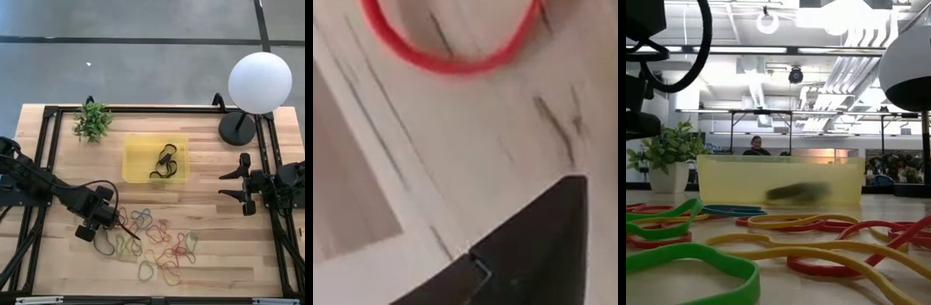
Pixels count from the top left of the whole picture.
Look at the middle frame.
I'm checking: pixel x=405, y=42 further than 200 millimetres from the camera?
No
Which is farther away in this picture, pixel x=525, y=158 or pixel x=560, y=220? Use a full sentence.
Of pixel x=525, y=158 and pixel x=560, y=220, the one farther from the camera is pixel x=525, y=158.
How do pixel x=378, y=281 and pixel x=605, y=167 compare, which is closer to the camera? Use a full sentence.
Pixel x=378, y=281 and pixel x=605, y=167 differ in depth, and the closer of them is pixel x=605, y=167.
Give me the range from the camera to pixel x=558, y=158. Use a full sentence.
Pixel x=558, y=158 sits 109 millimetres from the camera.
How far does pixel x=418, y=21 lie from the point of view of this shot? Use a full sentence.
Measured from the camera, pixel x=418, y=21 is 108 millimetres away.
How far are pixel x=378, y=281 and pixel x=525, y=158 from each other? Use a full sentence.
In the real scene, pixel x=378, y=281 and pixel x=525, y=158 are separated by 41 millimetres, point to point.
How much distance lies between pixel x=405, y=42 and pixel x=418, y=21, point to point? Tell me briefly.
Straight-line distance, pixel x=405, y=42 to pixel x=418, y=21: 5 millimetres.
